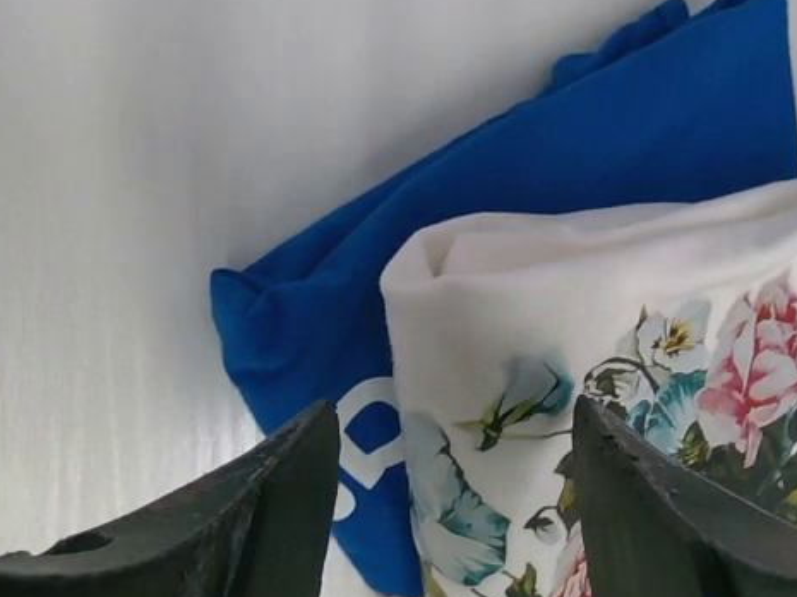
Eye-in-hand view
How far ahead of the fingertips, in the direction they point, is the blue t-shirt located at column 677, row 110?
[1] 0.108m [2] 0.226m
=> 1
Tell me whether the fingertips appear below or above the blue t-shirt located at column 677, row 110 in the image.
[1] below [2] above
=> 1
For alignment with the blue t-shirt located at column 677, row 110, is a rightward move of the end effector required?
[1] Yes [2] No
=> 1
